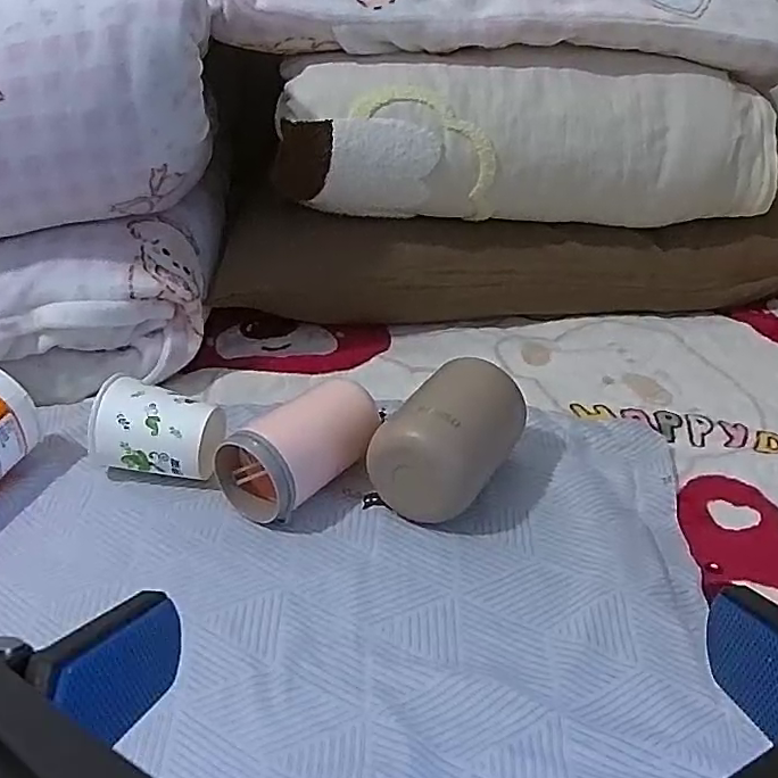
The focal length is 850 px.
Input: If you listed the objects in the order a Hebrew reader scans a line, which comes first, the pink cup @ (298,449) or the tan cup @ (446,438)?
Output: the tan cup
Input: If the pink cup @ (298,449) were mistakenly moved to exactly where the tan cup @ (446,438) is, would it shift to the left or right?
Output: right
